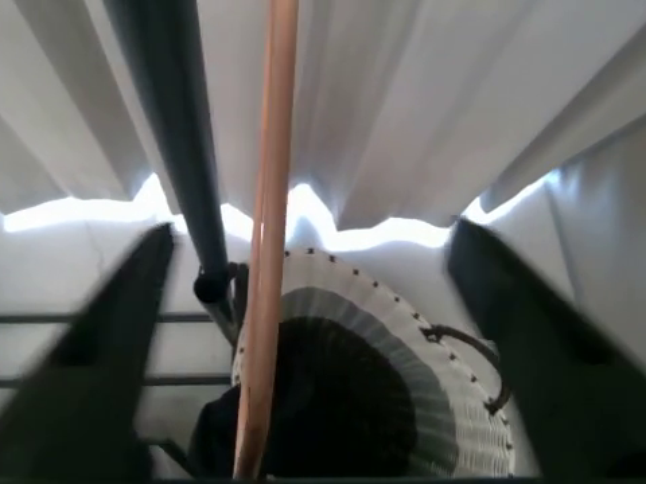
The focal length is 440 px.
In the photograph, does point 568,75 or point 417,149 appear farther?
point 417,149

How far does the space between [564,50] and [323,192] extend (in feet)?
1.873

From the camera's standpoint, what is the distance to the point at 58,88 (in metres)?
0.635

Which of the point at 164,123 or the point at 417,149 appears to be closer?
the point at 164,123

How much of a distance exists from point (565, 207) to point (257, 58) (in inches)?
40.59

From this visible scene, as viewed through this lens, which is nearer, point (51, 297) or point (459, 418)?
point (459, 418)

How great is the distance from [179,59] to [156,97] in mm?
18

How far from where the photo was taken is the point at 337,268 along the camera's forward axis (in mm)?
671

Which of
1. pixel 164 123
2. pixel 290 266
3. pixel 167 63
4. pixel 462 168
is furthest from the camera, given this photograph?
pixel 462 168

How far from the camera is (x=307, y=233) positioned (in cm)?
112.1

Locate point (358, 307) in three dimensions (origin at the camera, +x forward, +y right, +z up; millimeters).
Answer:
(777, 60, -114)

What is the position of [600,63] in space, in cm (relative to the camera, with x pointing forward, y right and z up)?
(64.3, 38.7, 25.0)

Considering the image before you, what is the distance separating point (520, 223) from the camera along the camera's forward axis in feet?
4.115

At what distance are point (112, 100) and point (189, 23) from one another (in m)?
0.704

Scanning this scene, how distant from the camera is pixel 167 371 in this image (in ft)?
3.227

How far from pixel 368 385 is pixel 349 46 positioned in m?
0.671

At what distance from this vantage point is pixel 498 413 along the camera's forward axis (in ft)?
2.047

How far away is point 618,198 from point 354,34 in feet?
2.863

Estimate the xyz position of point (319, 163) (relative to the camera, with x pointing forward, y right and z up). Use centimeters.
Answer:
(95.1, -1.0, 17.2)

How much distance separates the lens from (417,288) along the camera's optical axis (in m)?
1.151

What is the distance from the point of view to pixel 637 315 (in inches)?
42.72

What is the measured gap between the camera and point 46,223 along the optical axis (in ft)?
3.346

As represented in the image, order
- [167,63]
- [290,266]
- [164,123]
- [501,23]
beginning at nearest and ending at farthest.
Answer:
[167,63] → [164,123] → [501,23] → [290,266]
